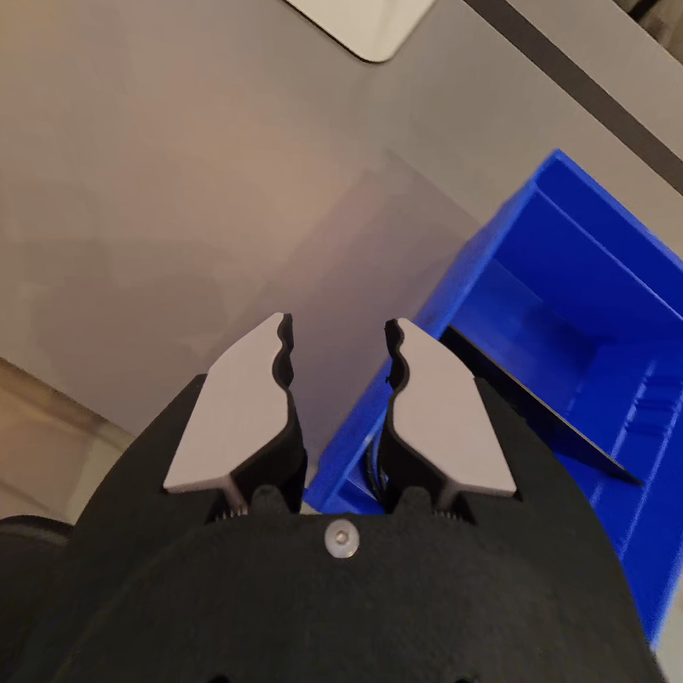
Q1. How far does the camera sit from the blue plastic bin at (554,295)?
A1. approximately 11.5 in

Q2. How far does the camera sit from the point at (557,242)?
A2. approximately 9.8 in

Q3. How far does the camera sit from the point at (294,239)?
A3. approximately 10.3 in

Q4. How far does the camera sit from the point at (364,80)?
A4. approximately 11.7 in

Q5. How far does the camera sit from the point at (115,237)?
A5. approximately 9.1 in

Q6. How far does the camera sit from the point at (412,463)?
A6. approximately 2.7 in

